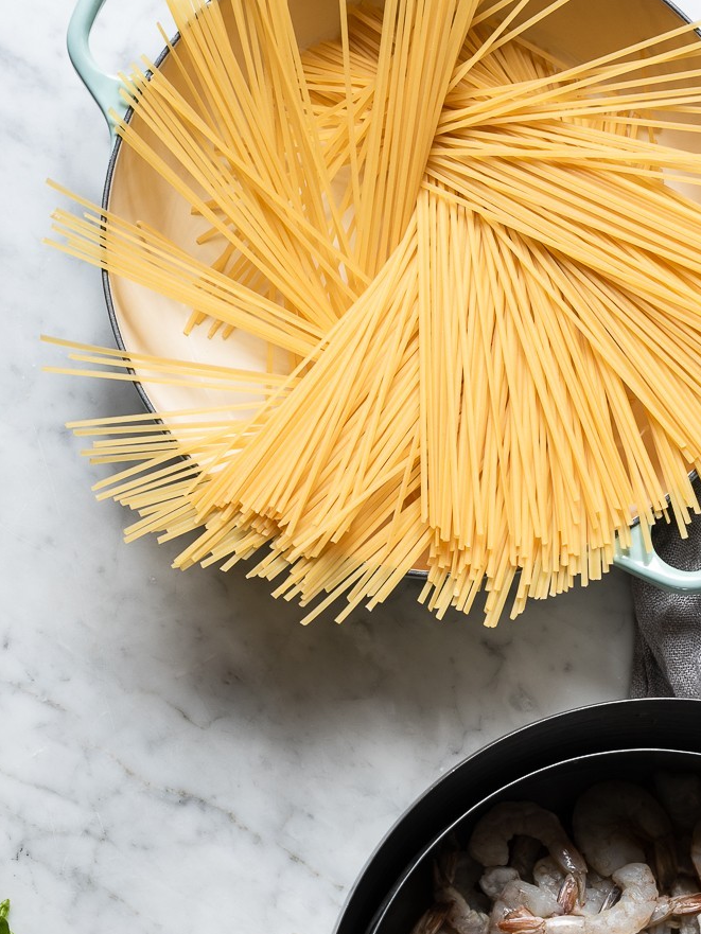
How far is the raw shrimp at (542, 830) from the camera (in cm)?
77.0
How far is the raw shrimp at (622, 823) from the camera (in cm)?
78.4
